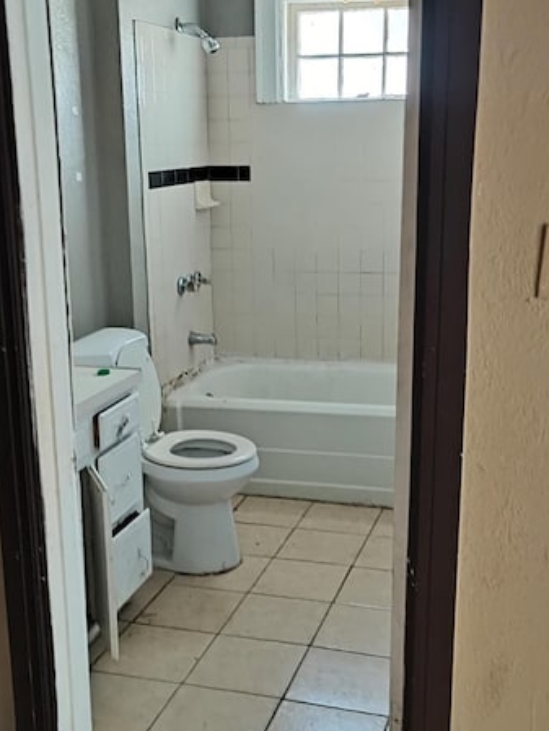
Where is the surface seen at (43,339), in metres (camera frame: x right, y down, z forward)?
(-0.44, -0.05, 1.83)

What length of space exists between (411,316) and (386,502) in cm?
220

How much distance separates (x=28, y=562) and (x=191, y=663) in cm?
84

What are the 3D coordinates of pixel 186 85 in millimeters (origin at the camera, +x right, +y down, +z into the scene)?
(-361, -1147, 3964)

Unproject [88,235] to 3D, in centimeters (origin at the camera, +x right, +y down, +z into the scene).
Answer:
(-66, -46, 344)

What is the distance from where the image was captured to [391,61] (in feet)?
13.3

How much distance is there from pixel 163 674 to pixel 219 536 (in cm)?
67

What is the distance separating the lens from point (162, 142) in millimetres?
3765

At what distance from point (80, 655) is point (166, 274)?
2043 millimetres

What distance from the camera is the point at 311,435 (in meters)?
3.79

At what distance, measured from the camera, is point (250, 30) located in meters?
4.10

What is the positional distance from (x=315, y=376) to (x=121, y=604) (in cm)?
170

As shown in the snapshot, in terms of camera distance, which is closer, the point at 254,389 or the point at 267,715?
the point at 267,715

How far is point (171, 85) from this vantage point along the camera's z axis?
3811 millimetres

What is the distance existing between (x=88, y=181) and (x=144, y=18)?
25.8 inches

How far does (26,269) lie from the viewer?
1.76 m

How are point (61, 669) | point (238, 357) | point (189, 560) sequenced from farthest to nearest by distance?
point (238, 357) > point (189, 560) > point (61, 669)

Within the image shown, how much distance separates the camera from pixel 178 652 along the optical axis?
2.65 m

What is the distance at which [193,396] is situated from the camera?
3924 millimetres

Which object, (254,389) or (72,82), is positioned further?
(254,389)

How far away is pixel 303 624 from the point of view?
2.80m

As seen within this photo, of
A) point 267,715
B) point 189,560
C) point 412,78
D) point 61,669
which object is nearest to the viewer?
point 412,78
